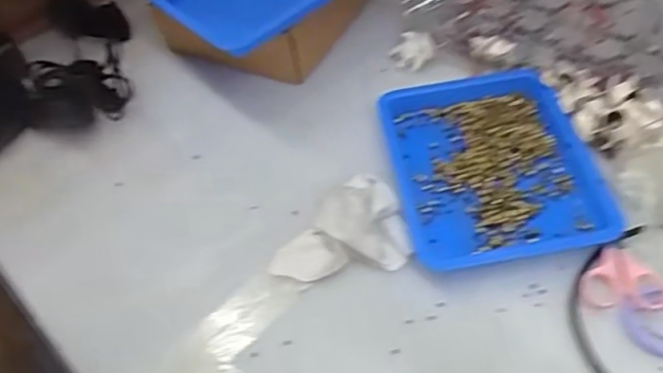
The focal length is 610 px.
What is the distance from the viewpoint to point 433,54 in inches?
26.40

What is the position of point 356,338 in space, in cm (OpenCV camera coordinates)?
(2.0, 11.9, 48.1)

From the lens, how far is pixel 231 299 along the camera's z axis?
0.522 metres

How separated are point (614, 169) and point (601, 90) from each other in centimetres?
8.7

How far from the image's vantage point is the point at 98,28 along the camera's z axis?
0.785 meters

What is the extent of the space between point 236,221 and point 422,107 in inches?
8.69

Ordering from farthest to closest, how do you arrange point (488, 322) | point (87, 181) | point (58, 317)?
point (87, 181)
point (58, 317)
point (488, 322)

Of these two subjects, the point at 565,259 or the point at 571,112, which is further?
the point at 571,112

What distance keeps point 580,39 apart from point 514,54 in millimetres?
69

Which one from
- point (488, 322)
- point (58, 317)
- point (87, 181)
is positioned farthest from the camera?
point (87, 181)

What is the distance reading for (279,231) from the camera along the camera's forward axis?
0.558 m

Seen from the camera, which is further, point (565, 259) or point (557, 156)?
point (557, 156)

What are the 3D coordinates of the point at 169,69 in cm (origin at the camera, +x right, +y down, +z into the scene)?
(-19.5, -14.1, 74.6)

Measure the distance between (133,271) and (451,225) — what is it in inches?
11.24

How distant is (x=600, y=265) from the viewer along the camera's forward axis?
48.5cm

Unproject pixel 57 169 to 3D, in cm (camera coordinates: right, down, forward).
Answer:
(-28.3, -1.8, 64.7)

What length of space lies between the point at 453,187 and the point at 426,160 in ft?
0.144

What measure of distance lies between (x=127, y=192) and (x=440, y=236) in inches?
12.16

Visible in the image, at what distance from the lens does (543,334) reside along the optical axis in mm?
466

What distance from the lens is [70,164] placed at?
648 mm

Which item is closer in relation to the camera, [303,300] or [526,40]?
[303,300]

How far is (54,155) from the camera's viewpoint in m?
0.660

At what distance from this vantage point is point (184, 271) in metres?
0.547
